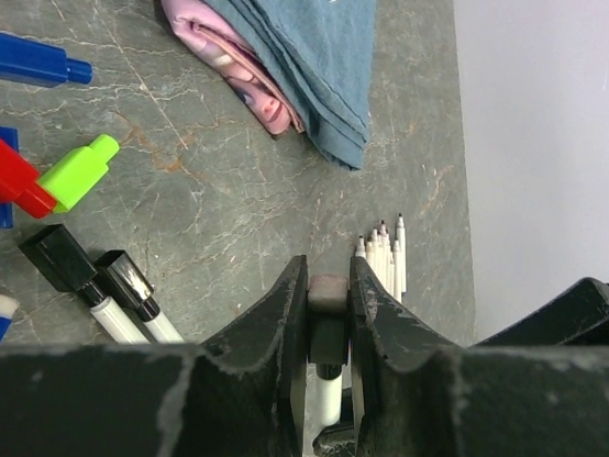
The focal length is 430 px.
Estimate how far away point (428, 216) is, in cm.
55.1
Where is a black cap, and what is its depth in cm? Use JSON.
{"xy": [329, 293], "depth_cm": 11.5}
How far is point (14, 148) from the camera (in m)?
0.141
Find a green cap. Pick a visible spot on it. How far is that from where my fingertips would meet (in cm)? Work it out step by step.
Where the fingertips would meet: at (328, 264), depth ≈ 14.9 cm
Green cap: at (78, 171), depth ≈ 15.9 cm
Forward = object depth - fingertip depth = 15.9 - 14.9 = 1.0 cm
Right of the fingertips ≈ -9.4 cm
Down from the fingertips ≈ -3.3 cm
Total distance = √(forward² + right² + down²) = √(1.0² + (-9.4)² + (-3.3)²) = 10.0 cm
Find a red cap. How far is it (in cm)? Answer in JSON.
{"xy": [10, 176], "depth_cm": 12.9}
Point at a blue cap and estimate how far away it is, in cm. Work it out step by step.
Location: (31, 59)
Edges: (31, 84), (38, 43)
Size in the image = √((38 - 31)² + (84 - 43)²) = 42 px
Real size ≈ 1.5 cm
Depth = focal length × real size / size in the image = 430 × 1.5 / 42 = 15.4 cm
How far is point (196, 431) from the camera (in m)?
0.034
